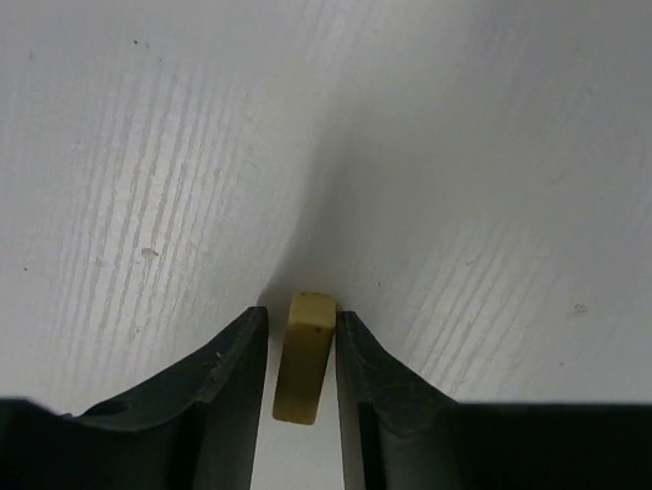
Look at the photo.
Would pixel (45,118) be more than 10 cm from the camera in this shot?
Yep

I'm wondering how far pixel (45,118) is from pixel (234,423). Give it in centimetres. Round it.
About 10 cm

Find the distance between pixel (257,423) and the camera. Give it in centimetres. Round it.
About 13 cm

distance from camera to pixel (279,206)? Give it in centimetres. Round it.
About 14 cm

Which is closer: pixel (234,423), pixel (371,254)?
Pixel (234,423)

Depth of pixel (646,58) from the viewer? Give it in centimetres. Round it.
About 13 cm

